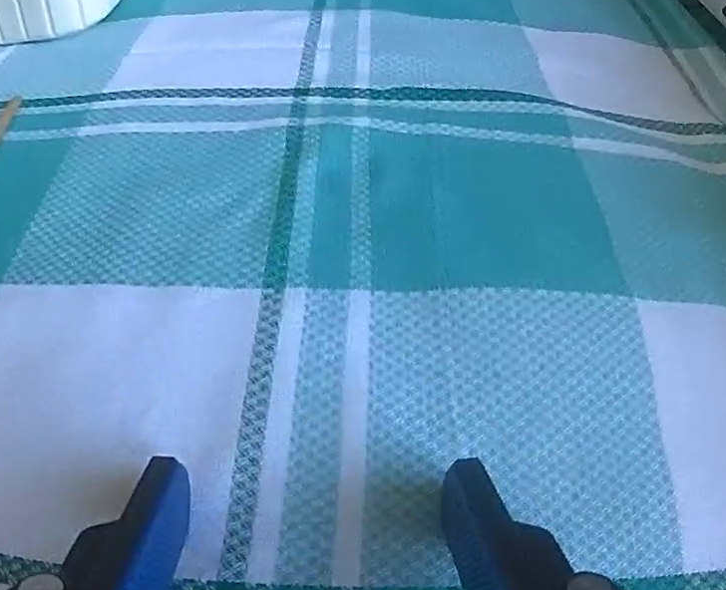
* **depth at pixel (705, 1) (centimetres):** 29.2
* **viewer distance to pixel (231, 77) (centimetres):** 22.5
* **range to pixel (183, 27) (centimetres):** 25.5
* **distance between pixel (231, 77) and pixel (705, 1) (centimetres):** 28.0
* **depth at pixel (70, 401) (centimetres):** 13.1
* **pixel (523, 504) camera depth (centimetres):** 12.3
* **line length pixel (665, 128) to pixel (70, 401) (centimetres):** 23.1
